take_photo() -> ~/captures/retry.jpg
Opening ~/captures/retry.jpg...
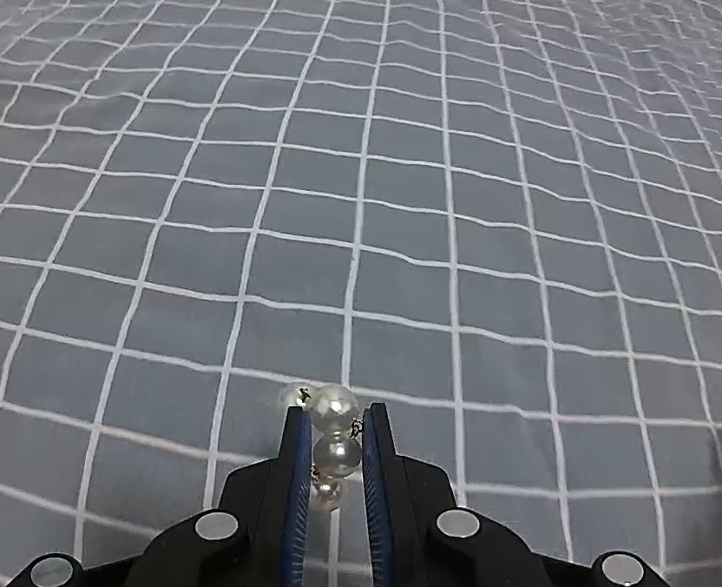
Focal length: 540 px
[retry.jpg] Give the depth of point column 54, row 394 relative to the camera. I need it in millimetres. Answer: About 196 millimeters.
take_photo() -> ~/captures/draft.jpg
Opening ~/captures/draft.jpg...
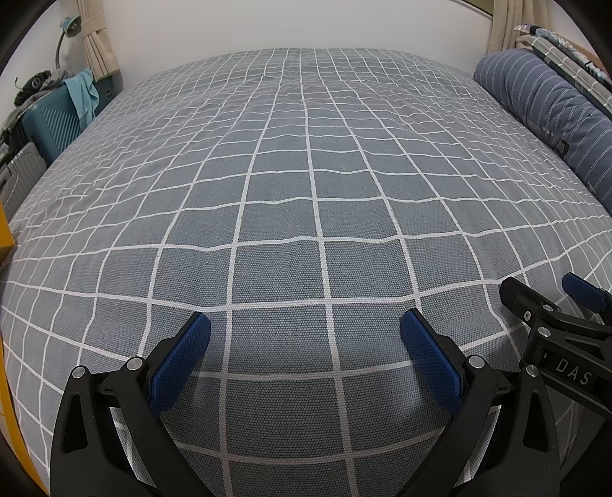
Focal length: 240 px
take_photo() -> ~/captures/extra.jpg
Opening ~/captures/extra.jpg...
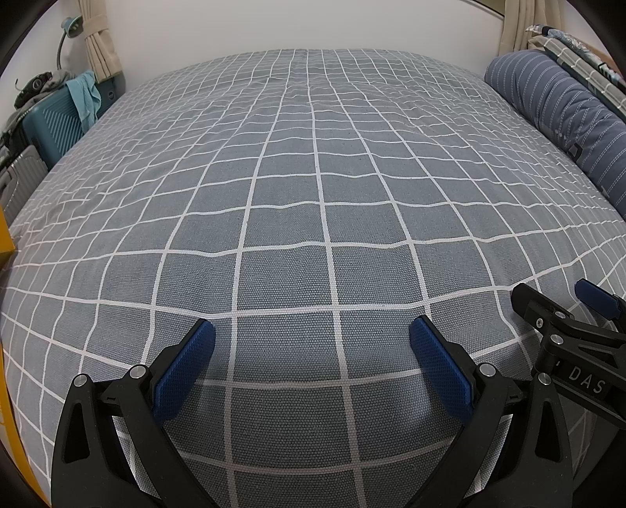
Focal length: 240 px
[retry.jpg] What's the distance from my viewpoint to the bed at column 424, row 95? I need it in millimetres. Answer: Its depth is about 355 millimeters.
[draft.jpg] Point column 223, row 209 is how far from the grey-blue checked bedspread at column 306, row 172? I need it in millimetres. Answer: Somewhere around 70 millimeters.
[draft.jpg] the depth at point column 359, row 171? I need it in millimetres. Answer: Roughly 178 millimeters.
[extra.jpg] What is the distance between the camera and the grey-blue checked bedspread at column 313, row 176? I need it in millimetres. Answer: It's about 176 millimeters away.
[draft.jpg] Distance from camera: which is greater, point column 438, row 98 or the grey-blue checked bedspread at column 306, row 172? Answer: Point column 438, row 98 lies farther out.
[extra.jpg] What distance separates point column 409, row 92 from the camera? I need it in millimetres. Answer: About 423 millimeters.
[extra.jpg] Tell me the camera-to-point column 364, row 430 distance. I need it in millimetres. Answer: 77 millimeters.
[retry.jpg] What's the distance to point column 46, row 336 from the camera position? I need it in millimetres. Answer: Close to 210 millimeters.
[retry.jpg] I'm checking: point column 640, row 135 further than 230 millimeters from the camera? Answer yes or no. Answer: yes
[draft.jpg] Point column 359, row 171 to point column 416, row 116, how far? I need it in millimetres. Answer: Best guess: 233 millimeters.
